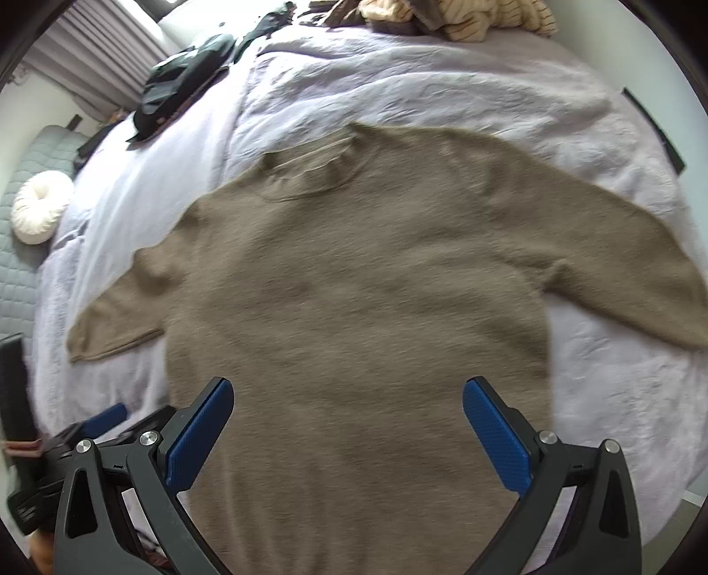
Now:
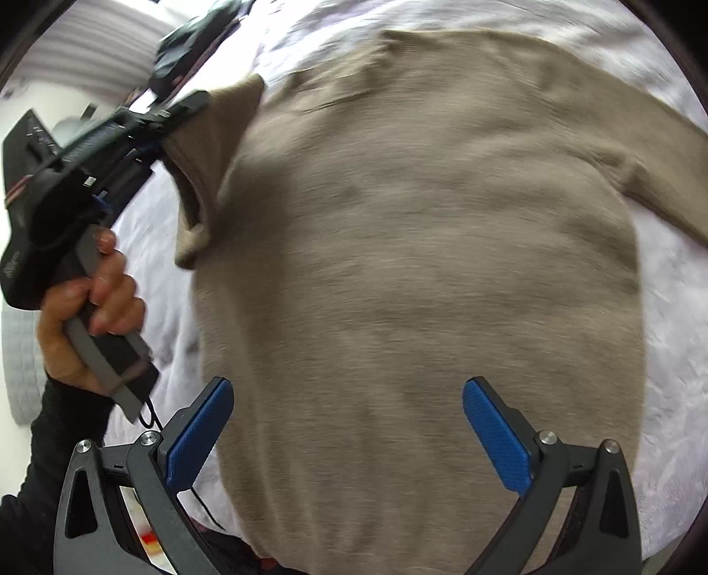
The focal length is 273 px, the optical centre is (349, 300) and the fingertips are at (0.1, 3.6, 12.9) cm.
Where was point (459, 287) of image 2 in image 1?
[386, 377]
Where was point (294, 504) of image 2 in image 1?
[256, 538]
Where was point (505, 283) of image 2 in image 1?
[424, 376]
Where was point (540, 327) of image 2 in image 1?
[451, 409]
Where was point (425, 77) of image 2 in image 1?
[383, 178]
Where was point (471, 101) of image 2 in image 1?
[419, 207]
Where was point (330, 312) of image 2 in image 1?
[285, 388]
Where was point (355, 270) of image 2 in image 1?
[305, 356]
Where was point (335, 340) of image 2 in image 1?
[288, 410]
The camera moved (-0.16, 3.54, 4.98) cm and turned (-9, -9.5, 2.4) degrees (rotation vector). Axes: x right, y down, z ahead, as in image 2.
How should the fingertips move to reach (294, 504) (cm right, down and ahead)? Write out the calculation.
In image 1: (256, 538)
Lens distortion: too large to triangulate
Depth by eye: about 19.9 cm
Right of the camera: about -5.2 cm
Down from the camera: about 19.1 cm
From the fingertips = (right, down, depth) - fingertips = (-5.2, 19.1, 19.9) - (0.1, 3.6, 12.9) = (-5.3, 15.5, 7.0) cm
Between the fingers? no
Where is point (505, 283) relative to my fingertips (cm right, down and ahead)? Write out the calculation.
In image 1: (424, 376)
Lens distortion: too large to triangulate
Depth by eye: about 15.2 cm
Right of the camera: about 9.9 cm
Down from the camera: about -1.1 cm
From the fingertips = (right, down, depth) - fingertips = (9.9, -1.1, 15.2) - (0.1, 3.6, 12.9) = (9.8, -4.7, 2.3) cm
Between the fingers? no
